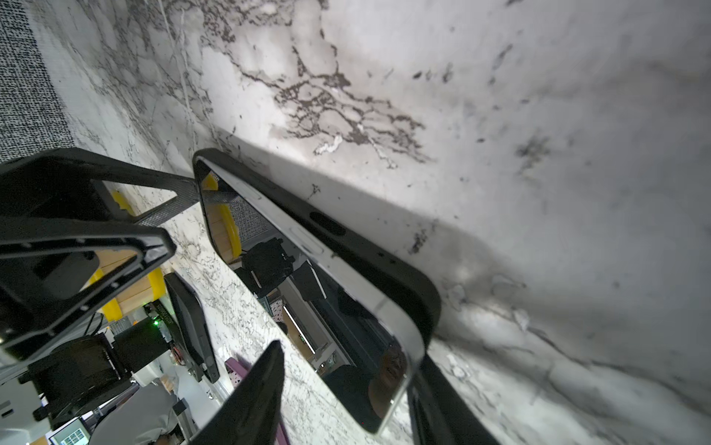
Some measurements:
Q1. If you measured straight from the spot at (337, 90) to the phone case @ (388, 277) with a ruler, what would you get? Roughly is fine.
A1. Roughly 64 mm

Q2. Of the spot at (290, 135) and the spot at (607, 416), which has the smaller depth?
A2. The spot at (607, 416)

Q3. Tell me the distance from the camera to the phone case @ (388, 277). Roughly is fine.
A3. Roughly 86 mm

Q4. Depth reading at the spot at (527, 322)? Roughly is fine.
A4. Roughly 75 mm

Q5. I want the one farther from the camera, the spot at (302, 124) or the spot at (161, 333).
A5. The spot at (161, 333)

